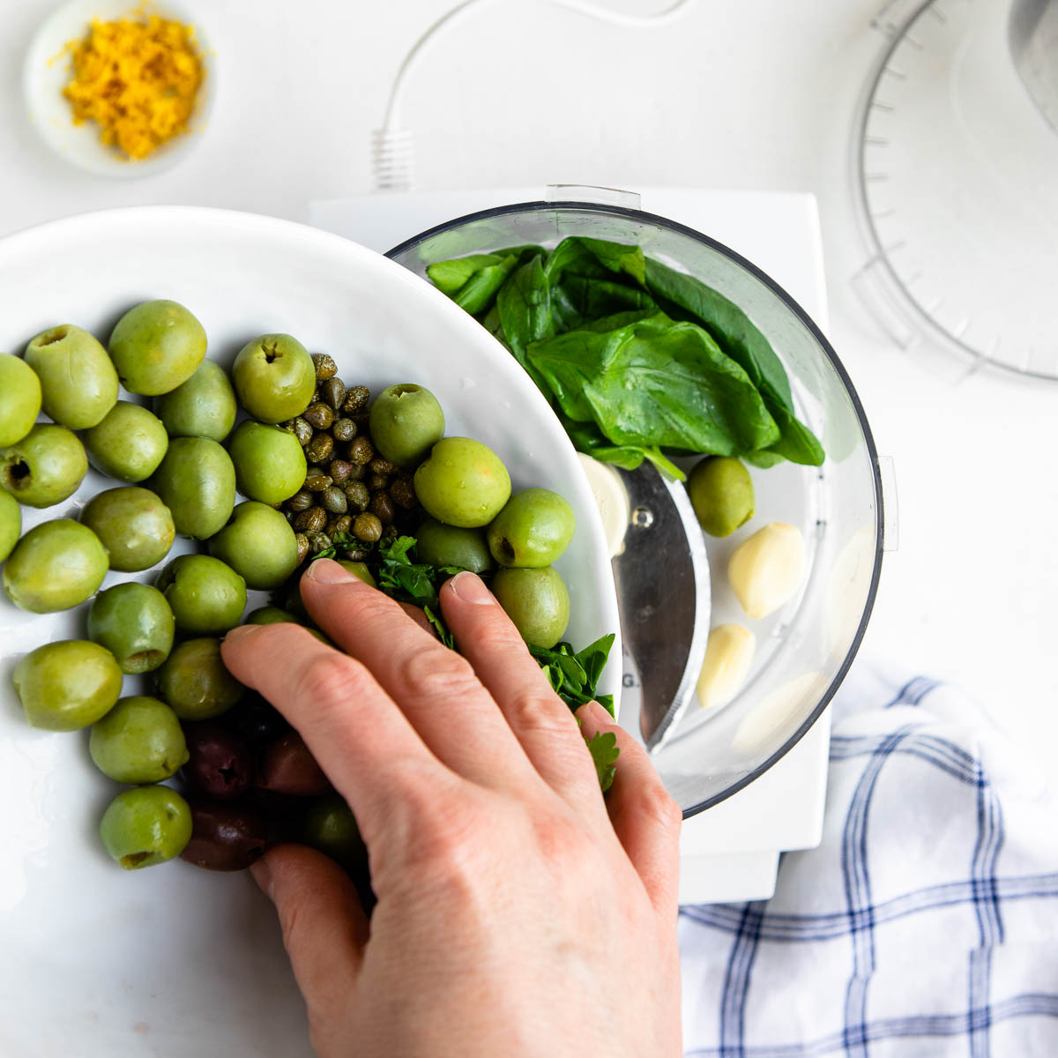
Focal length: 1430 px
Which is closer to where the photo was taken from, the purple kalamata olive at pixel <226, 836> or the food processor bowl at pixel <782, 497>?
The purple kalamata olive.
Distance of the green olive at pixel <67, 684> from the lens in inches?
13 inches.
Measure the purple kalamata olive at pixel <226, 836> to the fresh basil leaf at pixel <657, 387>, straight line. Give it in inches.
7 inches.
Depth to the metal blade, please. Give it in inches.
19 inches.
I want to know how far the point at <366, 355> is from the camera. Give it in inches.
15 inches.
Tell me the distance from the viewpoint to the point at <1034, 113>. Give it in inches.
22 inches.
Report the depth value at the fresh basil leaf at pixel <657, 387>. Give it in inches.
17 inches.
